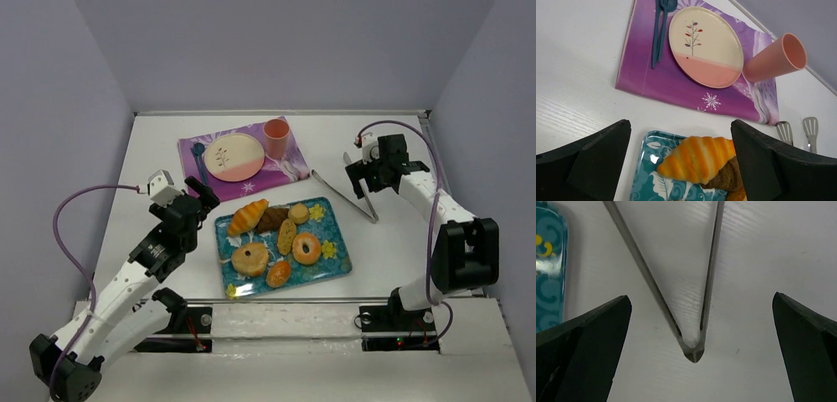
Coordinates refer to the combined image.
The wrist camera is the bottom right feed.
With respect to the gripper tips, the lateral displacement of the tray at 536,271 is 5.8 inches left.
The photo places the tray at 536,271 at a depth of 8.6 inches.
